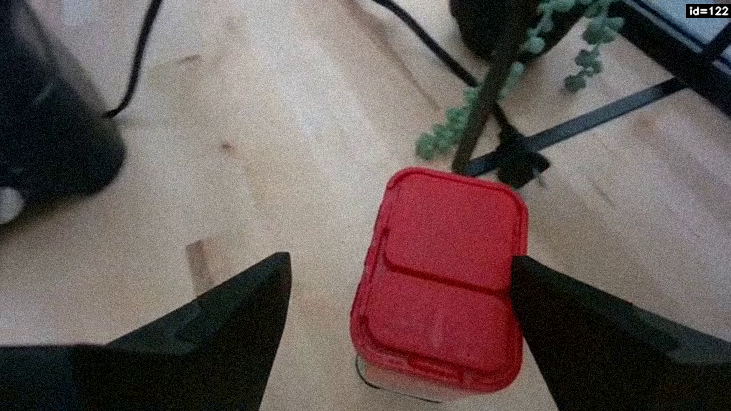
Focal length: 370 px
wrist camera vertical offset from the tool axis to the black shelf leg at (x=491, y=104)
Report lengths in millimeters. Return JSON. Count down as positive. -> {"down_mm": -40}
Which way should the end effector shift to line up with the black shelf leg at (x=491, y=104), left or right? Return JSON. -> {"result": "right"}
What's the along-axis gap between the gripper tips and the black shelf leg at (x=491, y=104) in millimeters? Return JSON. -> {"result_mm": 82}
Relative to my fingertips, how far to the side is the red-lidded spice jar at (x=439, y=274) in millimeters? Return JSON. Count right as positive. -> {"right_mm": 10}
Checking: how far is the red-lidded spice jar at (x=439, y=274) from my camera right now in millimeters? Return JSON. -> {"result_mm": 102}
